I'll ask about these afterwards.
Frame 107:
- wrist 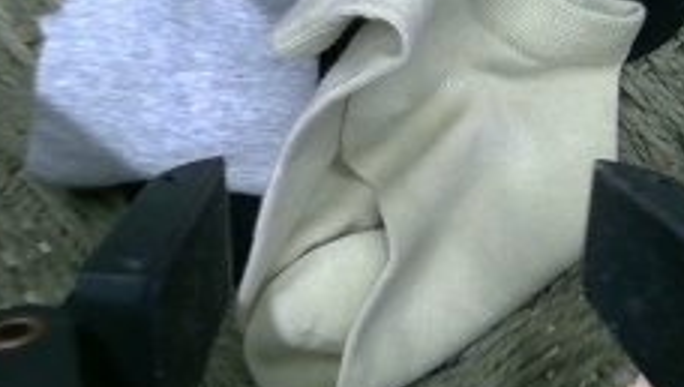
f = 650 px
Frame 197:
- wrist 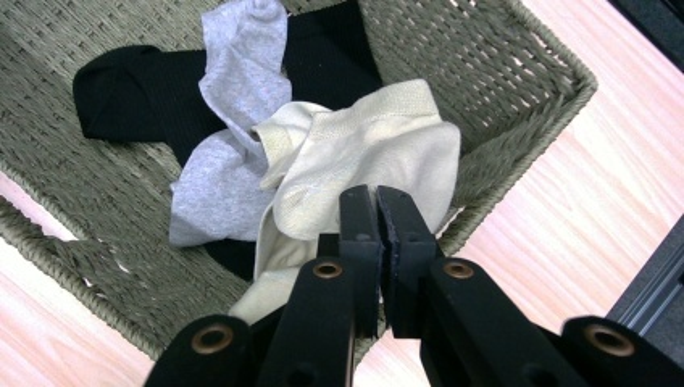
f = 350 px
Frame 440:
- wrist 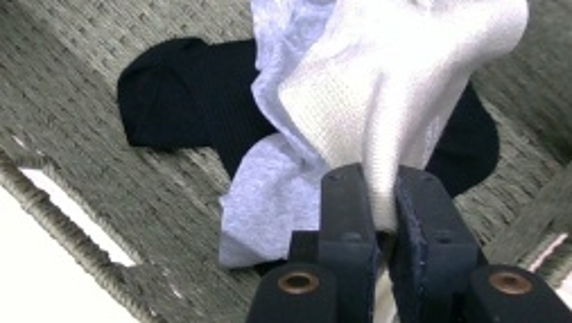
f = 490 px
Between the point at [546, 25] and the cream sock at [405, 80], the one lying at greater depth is the point at [546, 25].
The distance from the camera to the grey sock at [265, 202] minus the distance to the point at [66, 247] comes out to 0.068 m.
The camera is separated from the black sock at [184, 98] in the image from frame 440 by 0.338 m.
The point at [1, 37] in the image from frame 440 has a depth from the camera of 0.376 m.
